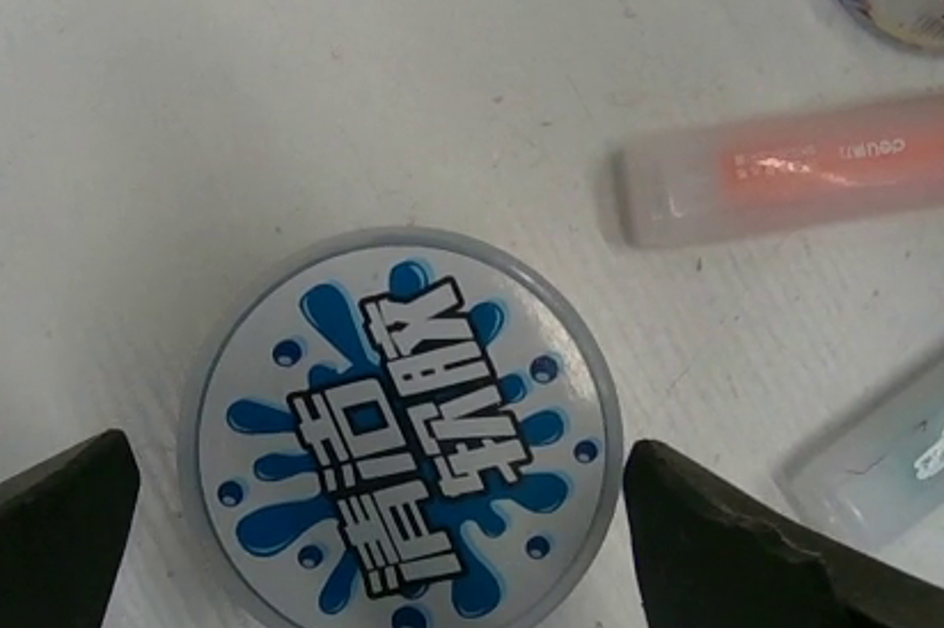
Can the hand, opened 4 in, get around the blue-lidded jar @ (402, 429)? Yes
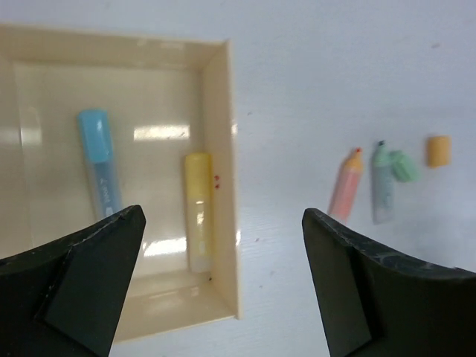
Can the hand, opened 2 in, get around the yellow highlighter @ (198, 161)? Yes
